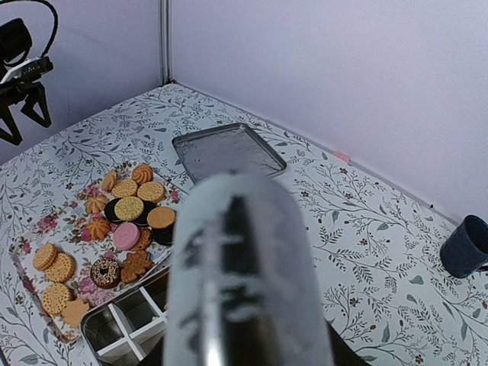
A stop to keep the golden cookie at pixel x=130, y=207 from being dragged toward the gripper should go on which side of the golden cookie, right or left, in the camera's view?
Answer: Right.
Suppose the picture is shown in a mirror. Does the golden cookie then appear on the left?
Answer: No.
